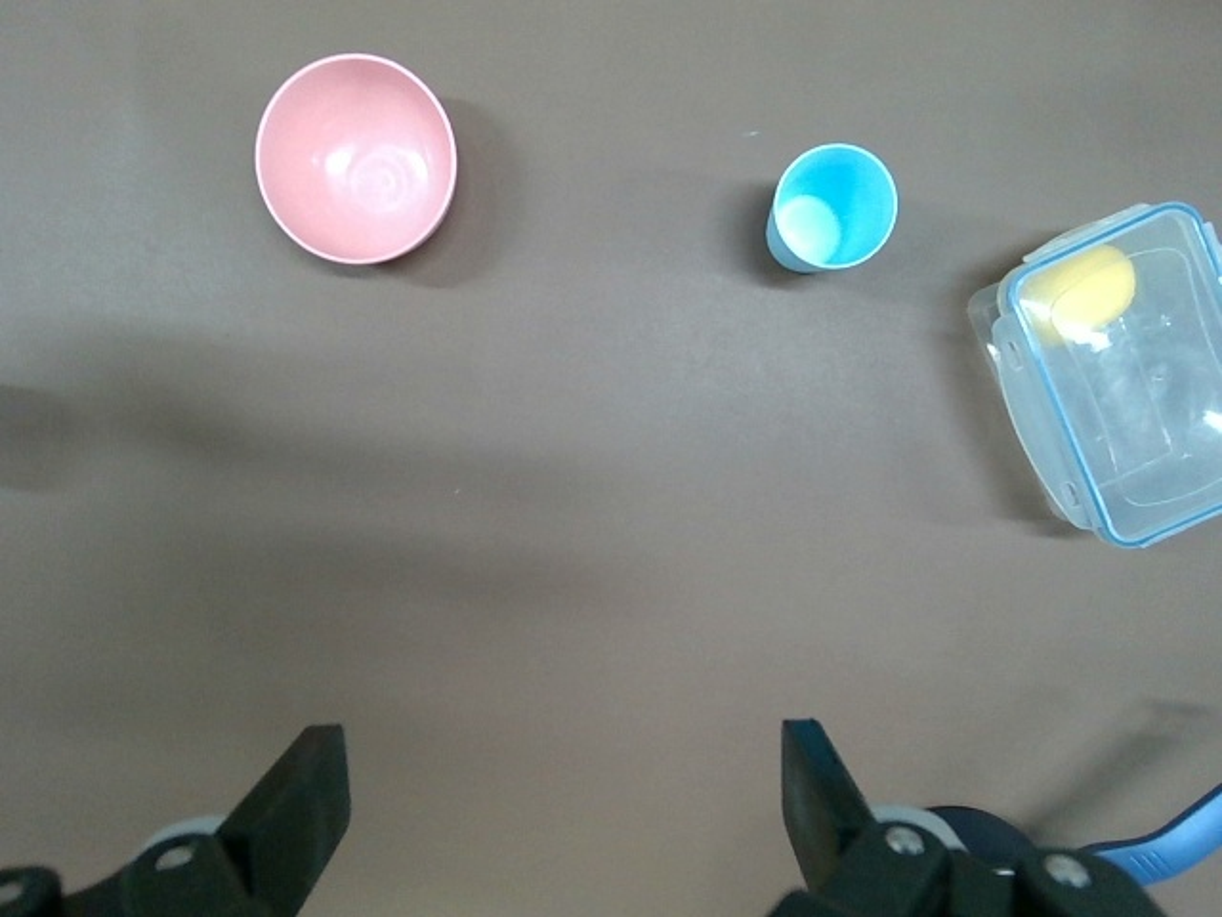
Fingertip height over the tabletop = 402 mm
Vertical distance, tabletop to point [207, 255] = 0 mm
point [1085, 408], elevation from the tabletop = 66 mm
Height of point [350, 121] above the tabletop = 23 mm
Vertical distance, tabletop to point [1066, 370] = 66 mm
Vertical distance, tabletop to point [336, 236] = 29 mm
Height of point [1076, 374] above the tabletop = 65 mm
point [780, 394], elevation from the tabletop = 0 mm
